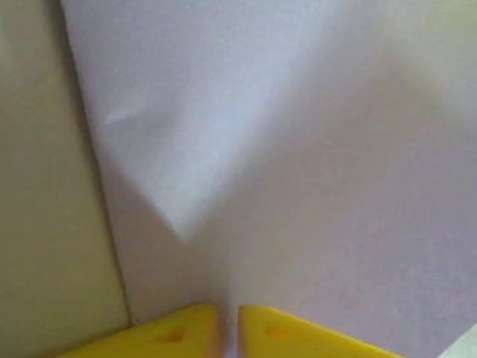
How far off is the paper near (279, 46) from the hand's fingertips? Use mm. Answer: I'd put it at 50 millimetres.
